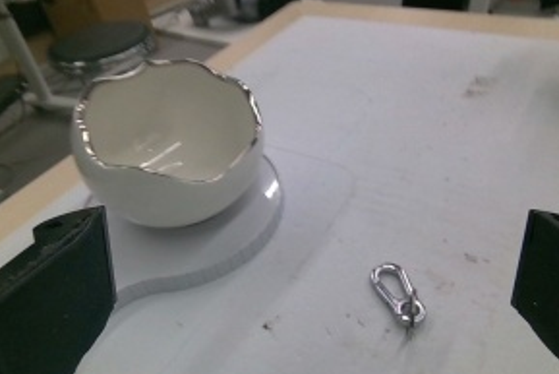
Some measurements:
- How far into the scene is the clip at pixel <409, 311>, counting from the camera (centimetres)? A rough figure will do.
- 26 cm
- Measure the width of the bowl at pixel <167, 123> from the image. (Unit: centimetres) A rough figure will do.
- 12 cm
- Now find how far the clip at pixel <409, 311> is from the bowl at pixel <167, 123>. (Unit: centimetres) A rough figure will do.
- 23 cm
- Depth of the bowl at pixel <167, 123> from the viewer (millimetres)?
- 342 mm
